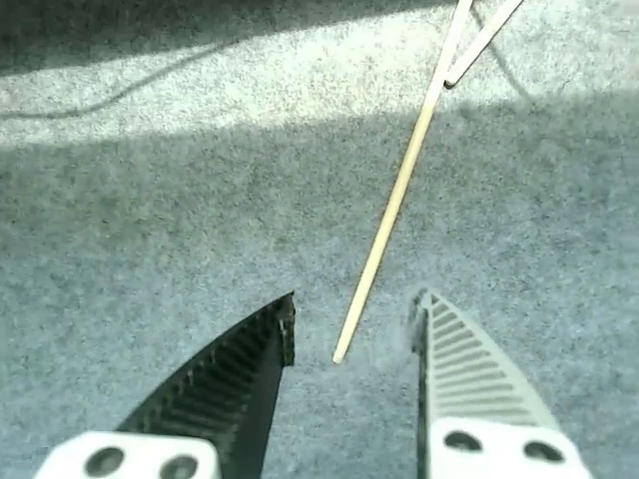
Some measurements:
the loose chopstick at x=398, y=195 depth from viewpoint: 20.4cm
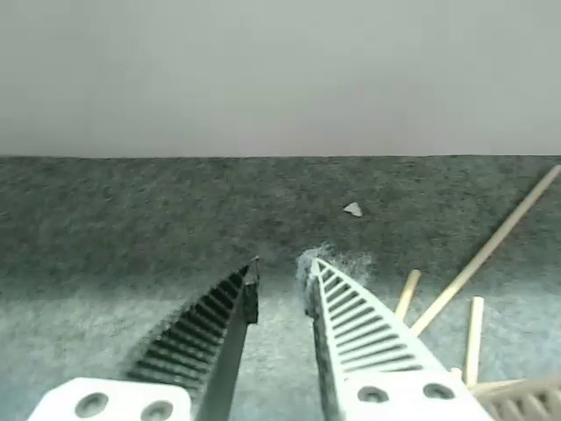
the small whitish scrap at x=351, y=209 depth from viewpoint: 27.1cm
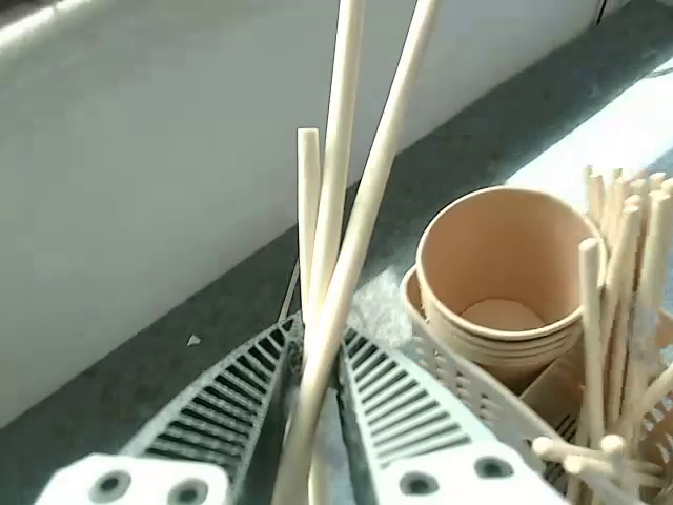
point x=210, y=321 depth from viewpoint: 44.3cm
